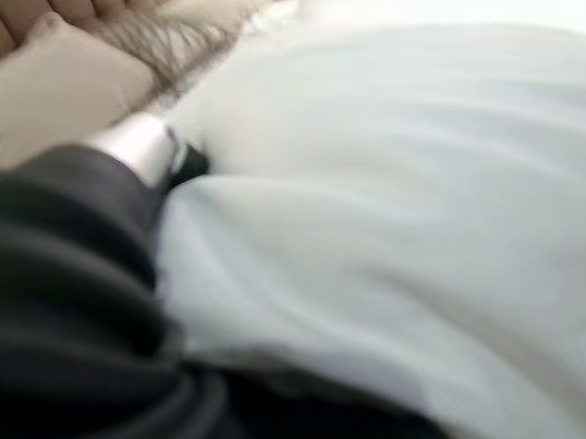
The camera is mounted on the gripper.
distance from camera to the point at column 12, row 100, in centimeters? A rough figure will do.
71 cm.

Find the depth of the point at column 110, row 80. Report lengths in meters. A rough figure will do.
0.86 m.

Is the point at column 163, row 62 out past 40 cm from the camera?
Yes.

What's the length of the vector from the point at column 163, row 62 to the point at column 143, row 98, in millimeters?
159 mm.

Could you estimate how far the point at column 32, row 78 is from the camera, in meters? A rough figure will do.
0.77 m.

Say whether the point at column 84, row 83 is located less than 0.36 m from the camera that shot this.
No.

